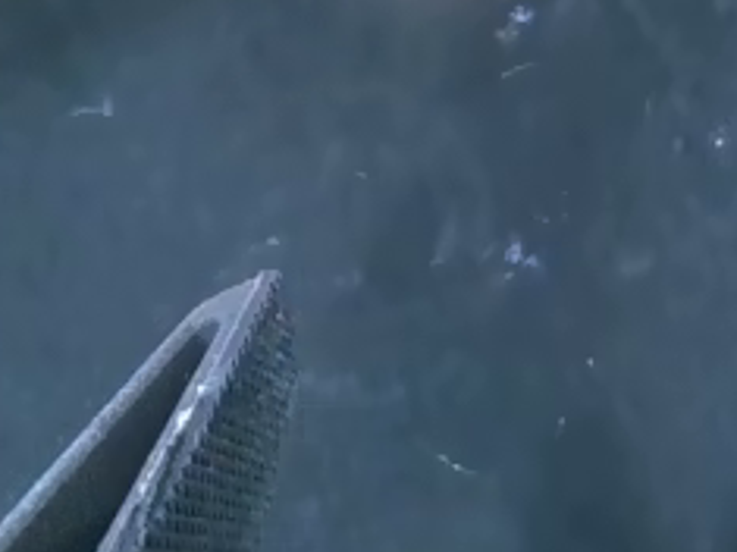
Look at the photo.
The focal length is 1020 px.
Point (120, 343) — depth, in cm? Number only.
24.5
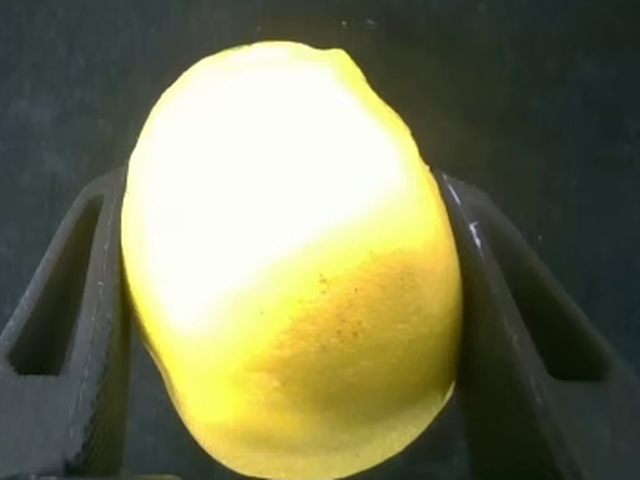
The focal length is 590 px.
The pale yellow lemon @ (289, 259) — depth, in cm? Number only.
9.5
